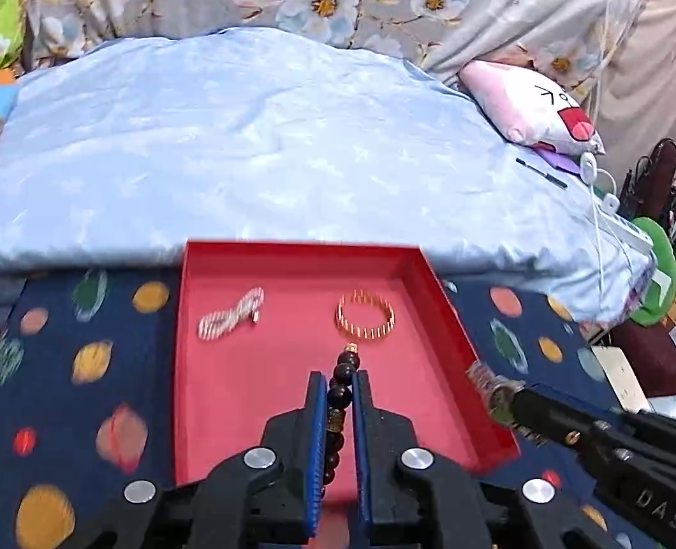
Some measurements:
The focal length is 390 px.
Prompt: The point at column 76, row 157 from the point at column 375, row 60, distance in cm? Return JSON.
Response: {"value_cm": 87.2}

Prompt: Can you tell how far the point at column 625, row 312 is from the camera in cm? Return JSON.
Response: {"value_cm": 77.7}

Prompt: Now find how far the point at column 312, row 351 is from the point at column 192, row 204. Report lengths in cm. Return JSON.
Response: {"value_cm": 20.7}

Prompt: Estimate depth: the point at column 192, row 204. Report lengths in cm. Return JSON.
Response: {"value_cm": 40.4}

